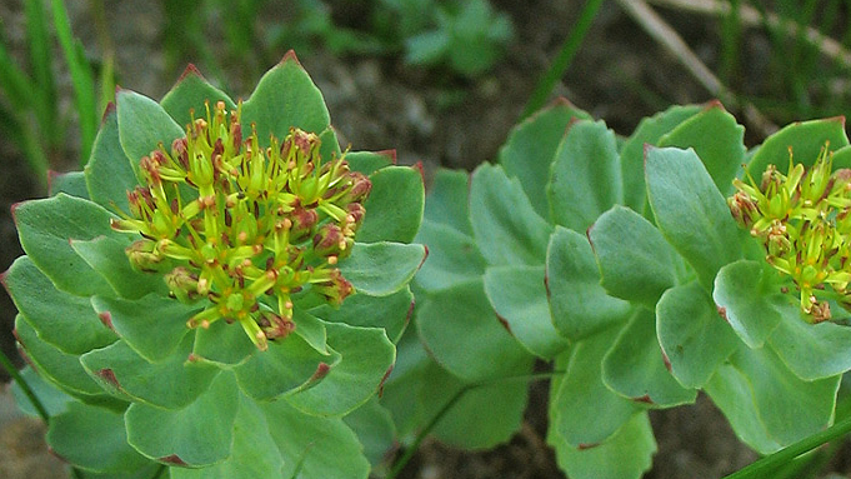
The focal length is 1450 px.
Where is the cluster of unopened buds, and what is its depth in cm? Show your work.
Position in the image: (245, 224)
Edges: (130, 191), (348, 252)
Size in the image = sqrt((348 - 130)**2 + (252 - 191)**2) = 226 px
Physical size ~ 3.4 cm
Distance = focal length * physical size / size in the image = 1450 * 3.4 / 226 = 21.8 cm
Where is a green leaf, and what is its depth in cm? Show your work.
Position in the image: (691, 211)
Edges: (659, 149), (721, 268)
Size in the image = sqrt((721 - 659)**2 + (268 - 149)**2) = 134 px
Physical size ~ 2.1 cm
Distance = focal length * physical size / size in the image = 1450 * 2.1 / 134 = 22.7 cm
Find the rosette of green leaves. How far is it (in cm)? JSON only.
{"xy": [210, 367], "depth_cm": 22.5}
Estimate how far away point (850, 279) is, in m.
0.227
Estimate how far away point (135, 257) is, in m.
0.213
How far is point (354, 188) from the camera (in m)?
0.219
